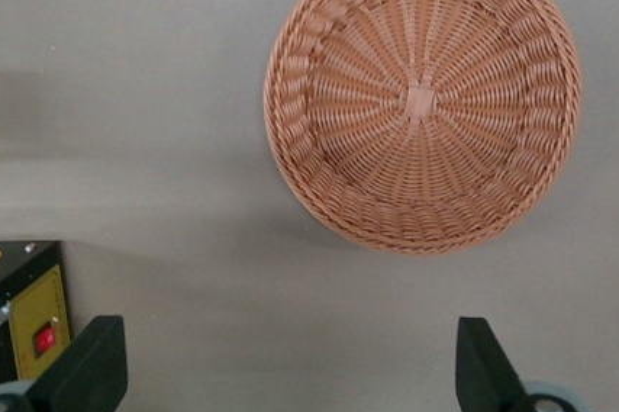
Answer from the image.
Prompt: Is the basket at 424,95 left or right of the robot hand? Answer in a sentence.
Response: With respect to the fingers, the basket at 424,95 is located on the right.

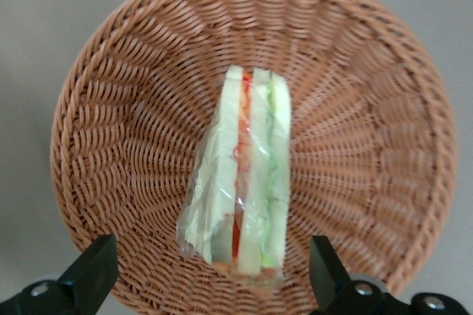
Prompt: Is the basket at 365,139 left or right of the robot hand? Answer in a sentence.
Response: With respect to the fingers, the basket at 365,139 is located on the right.

